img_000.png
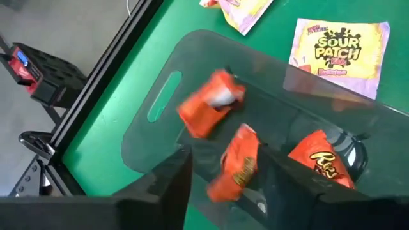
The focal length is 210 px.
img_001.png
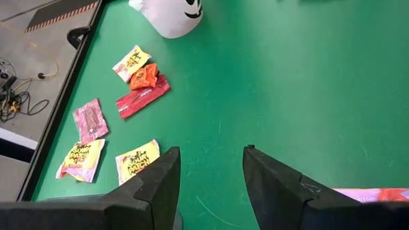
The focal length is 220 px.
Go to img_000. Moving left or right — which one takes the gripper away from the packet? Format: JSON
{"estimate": "left"}

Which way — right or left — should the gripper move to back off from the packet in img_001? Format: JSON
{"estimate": "right"}

